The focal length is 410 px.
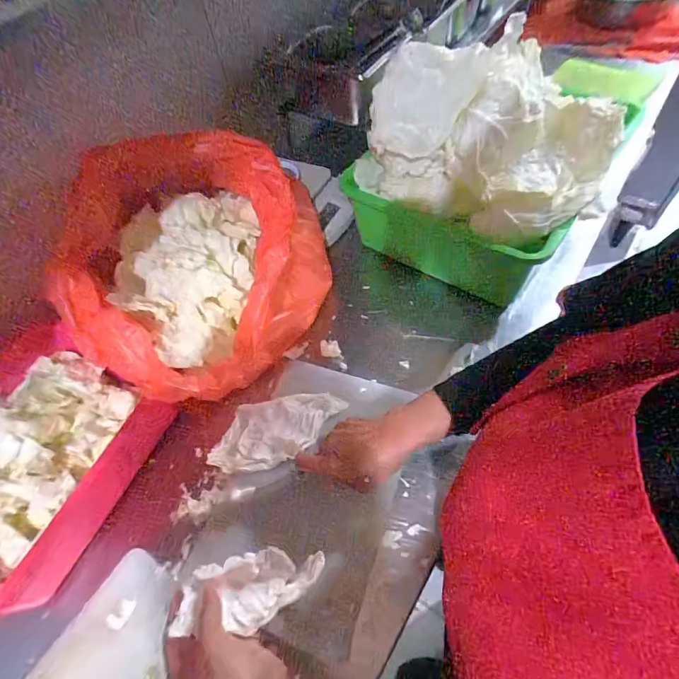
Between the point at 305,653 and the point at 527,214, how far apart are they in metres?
0.54

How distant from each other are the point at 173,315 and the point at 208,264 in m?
0.08

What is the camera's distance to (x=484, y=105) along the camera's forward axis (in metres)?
0.45

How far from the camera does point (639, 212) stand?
1.50m

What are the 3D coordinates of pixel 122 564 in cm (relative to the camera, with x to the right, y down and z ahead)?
(-24.2, 25.0, 45.5)

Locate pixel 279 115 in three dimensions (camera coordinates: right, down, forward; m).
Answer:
(-0.106, -0.392, 0.717)

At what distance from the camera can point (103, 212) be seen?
555mm

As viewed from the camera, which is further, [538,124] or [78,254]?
[78,254]

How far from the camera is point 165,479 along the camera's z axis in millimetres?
510

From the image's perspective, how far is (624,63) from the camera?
0.99 meters

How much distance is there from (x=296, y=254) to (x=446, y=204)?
21.5cm

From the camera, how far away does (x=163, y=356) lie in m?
0.51

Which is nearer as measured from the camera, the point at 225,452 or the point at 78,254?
the point at 225,452

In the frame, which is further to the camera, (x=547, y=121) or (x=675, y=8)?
(x=675, y=8)

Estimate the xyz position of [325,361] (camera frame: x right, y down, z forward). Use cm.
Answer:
(-2.0, 3.2, 58.3)

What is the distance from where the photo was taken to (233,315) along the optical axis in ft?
1.84

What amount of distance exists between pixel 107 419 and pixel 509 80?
0.62 metres

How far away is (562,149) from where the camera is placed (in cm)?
50.9

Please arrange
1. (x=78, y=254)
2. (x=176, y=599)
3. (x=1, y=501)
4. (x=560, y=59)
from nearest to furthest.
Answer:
1. (x=176, y=599)
2. (x=1, y=501)
3. (x=78, y=254)
4. (x=560, y=59)

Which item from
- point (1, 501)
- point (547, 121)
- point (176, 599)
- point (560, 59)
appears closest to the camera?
point (176, 599)

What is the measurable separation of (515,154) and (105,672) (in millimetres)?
706

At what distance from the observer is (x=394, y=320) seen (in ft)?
2.02

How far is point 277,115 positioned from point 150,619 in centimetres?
74.7
